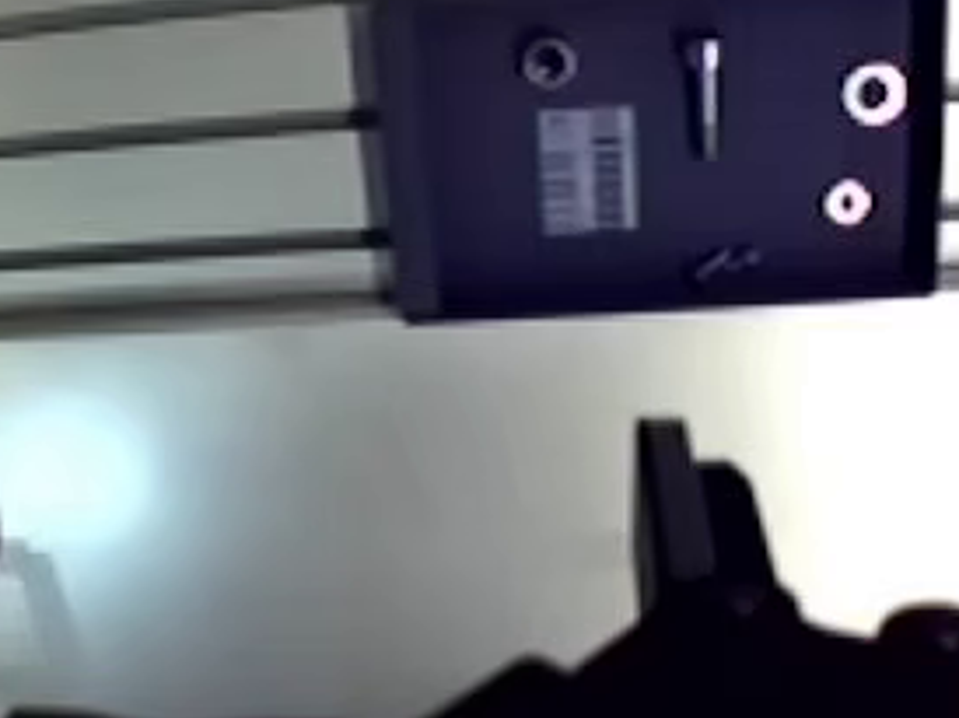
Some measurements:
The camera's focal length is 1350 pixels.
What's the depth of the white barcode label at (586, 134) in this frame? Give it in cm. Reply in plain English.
Maybe 51.1 cm.
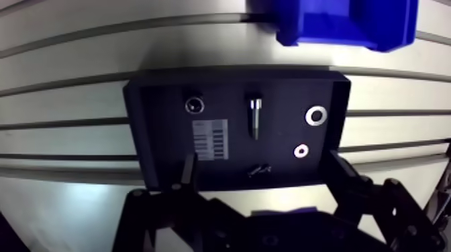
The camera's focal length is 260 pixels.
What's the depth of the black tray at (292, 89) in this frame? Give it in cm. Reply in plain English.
Maybe 24.4 cm.
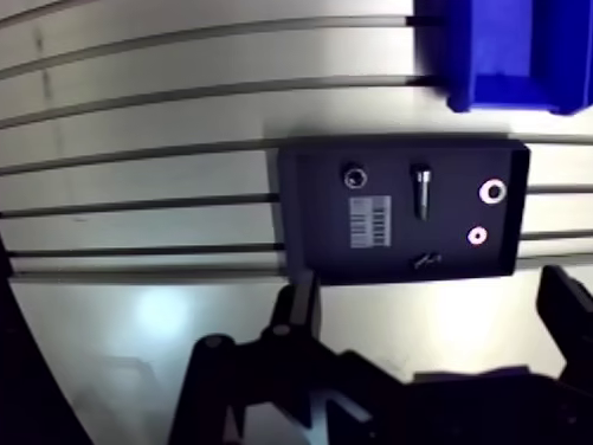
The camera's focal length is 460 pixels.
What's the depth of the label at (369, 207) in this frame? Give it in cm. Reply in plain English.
Maybe 39.9 cm.
